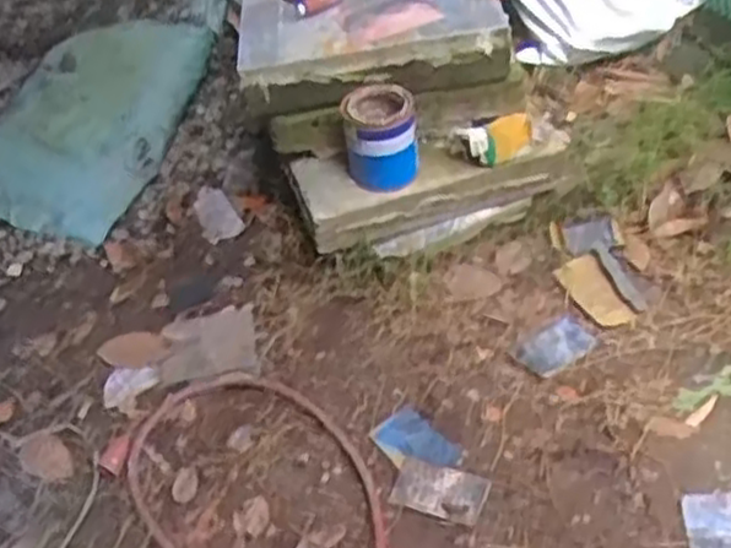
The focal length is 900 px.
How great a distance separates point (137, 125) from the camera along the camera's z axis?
174.2 centimetres

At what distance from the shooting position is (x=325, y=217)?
52.76 inches

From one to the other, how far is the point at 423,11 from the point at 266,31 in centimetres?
24.8

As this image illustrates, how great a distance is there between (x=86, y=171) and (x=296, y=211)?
1.421 feet

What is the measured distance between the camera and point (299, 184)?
135.6 centimetres

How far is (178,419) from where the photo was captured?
49.99 inches

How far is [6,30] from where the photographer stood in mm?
2164

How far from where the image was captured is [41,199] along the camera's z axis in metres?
1.575

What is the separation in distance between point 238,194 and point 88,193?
268mm

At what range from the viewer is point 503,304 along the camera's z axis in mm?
1346

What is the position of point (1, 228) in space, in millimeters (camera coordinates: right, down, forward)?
(-638, -80, 1590)

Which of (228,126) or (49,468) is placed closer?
(49,468)

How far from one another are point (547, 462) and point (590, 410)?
0.333 feet

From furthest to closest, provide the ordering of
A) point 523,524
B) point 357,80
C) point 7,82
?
1. point 7,82
2. point 357,80
3. point 523,524

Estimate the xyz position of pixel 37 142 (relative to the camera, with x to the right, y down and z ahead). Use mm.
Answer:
(-595, -238, 1641)

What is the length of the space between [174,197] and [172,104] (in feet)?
0.816

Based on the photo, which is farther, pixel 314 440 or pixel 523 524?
pixel 314 440

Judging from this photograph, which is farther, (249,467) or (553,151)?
(553,151)

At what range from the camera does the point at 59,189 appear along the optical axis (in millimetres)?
1586

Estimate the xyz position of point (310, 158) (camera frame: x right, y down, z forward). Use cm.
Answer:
(-8.3, -17.6, 137.4)

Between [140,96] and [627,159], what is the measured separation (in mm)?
932

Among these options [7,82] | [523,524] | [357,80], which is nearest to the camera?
[523,524]

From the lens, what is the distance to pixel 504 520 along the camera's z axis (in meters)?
1.075
